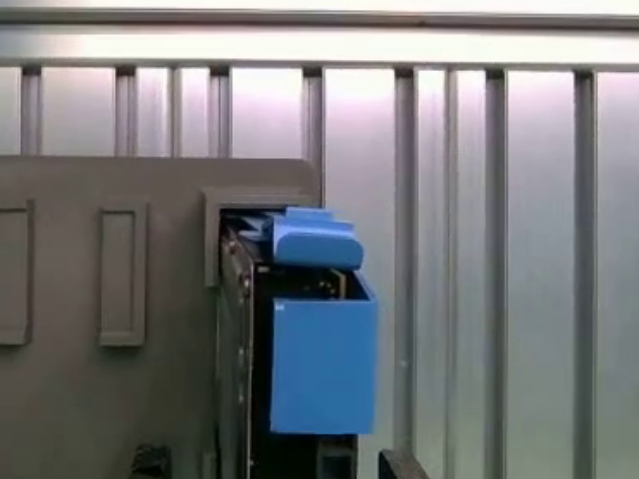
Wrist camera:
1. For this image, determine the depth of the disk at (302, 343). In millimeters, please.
133 mm.
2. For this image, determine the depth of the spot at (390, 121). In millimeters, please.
296 mm.
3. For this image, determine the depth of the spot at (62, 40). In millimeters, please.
270 mm.
